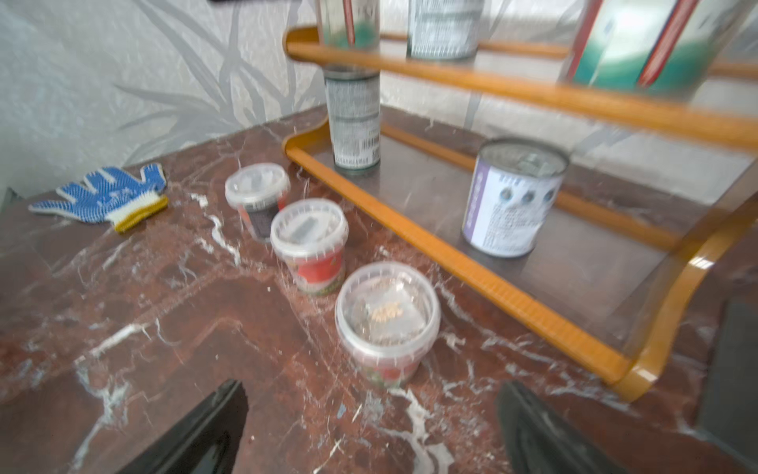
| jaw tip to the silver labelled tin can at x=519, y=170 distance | 0.20 m |
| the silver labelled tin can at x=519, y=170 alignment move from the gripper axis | right by 0.12 m, then up by 0.04 m |
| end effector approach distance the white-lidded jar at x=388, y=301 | 0.08 m |
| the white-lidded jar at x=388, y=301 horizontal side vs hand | right |
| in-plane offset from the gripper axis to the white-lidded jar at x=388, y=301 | right by 0.01 m, then down by 0.03 m |
